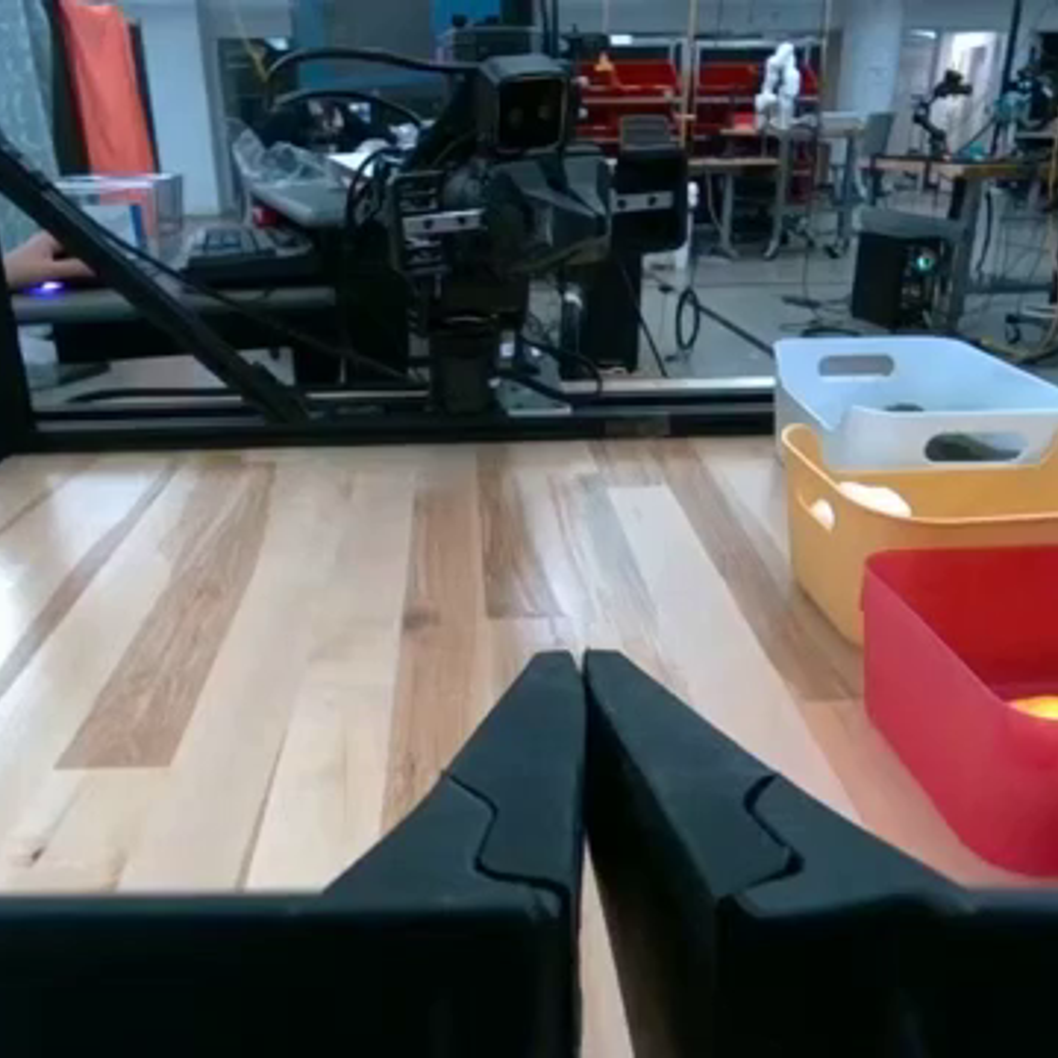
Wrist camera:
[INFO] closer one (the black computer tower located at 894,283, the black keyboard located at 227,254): The black keyboard
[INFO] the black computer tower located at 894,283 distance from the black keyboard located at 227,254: 164.2in
